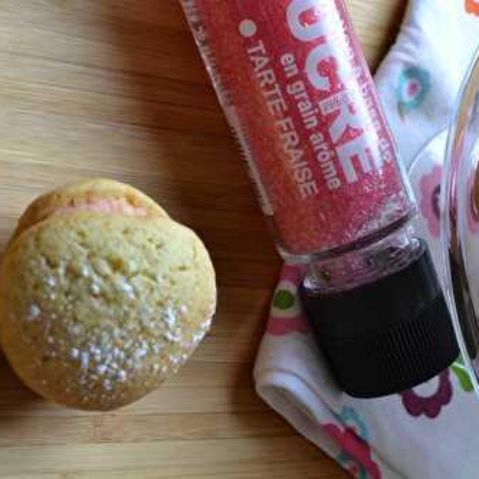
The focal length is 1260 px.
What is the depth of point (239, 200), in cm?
36.7
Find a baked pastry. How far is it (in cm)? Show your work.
Location: (101, 295)
Edges: (55, 399), (147, 197)
Span in pixels = √((147 − 55)² + (399 − 197)²) = 222 px
True span ≈ 5.5 cm
Depth = focal length × true span / span in pixels = 1260 × 5.5 / 222 = 31.2 cm
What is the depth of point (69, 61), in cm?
34.0
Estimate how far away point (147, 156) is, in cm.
35.0
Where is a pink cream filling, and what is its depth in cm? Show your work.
Location: (105, 207)
Edges: (56, 209), (147, 209)
Span in pixels = 147 − 56 = 91 px
True span ≈ 2.3 cm
Depth = focal length × true span / span in pixels = 1260 × 2.3 / 91 = 31.8 cm
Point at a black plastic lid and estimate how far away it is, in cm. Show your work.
Location: (386, 331)
Edges: (322, 350), (448, 312)
Span in pixels = √((448 − 322)² + (350 − 312)²) = 132 px
True span ≈ 3.7 cm
Depth = focal length × true span / span in pixels = 1260 × 3.7 / 132 = 35.3 cm
